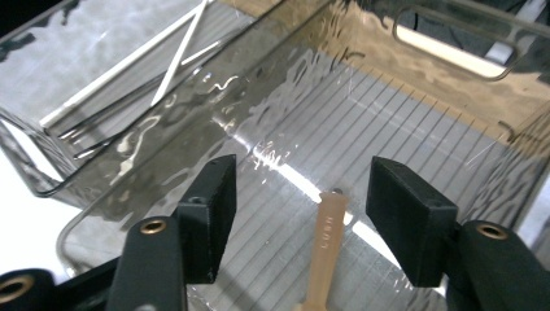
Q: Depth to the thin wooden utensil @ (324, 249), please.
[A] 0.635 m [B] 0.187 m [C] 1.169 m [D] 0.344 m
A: B
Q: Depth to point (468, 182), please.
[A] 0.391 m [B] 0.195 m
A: B
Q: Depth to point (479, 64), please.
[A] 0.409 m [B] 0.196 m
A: B
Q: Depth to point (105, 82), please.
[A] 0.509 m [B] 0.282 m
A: B
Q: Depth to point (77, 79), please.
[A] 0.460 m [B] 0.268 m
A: B
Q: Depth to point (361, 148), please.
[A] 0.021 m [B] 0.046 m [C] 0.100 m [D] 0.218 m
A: D
